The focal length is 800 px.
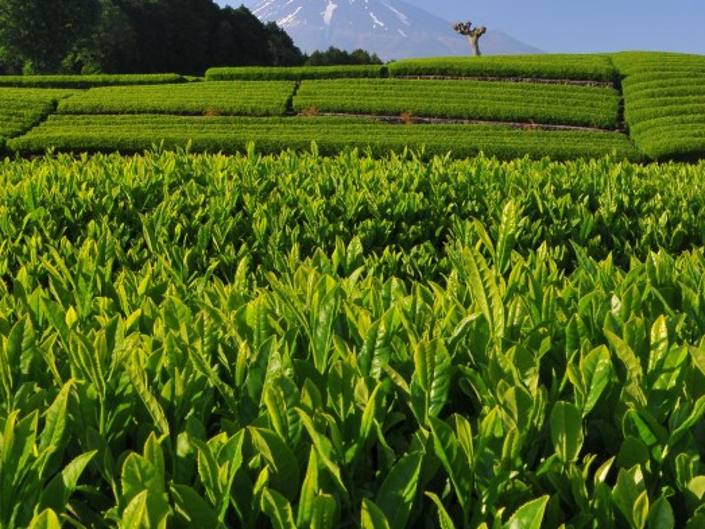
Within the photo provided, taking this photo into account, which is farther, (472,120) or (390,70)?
(390,70)

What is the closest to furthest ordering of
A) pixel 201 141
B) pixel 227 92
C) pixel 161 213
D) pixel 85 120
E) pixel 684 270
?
pixel 684 270 → pixel 161 213 → pixel 201 141 → pixel 85 120 → pixel 227 92

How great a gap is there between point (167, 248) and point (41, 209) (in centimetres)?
156

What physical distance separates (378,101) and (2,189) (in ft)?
71.4

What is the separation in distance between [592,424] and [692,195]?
5053mm

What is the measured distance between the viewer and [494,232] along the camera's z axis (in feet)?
18.4

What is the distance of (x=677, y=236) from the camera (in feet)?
18.9

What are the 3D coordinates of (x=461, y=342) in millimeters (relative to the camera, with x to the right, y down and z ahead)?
(294, 208, 2190)

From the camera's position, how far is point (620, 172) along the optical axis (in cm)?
718

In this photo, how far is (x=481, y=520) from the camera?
1.62m

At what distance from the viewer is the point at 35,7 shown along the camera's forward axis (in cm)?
5020

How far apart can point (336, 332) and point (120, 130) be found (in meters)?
21.0

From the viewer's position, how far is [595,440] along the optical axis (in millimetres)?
1983

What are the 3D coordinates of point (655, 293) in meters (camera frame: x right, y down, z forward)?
(1.00, 0.09, 2.68)

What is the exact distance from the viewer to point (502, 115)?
25.3 meters

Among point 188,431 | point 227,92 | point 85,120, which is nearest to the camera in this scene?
point 188,431

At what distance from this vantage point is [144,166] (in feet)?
23.7

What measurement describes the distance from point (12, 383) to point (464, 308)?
4.43 ft

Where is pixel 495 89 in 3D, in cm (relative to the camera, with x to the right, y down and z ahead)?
(523, -640, 2938)

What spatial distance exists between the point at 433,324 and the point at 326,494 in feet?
3.33

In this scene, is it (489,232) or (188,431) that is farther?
(489,232)

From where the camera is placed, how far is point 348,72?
33508 mm

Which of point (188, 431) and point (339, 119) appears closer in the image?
point (188, 431)
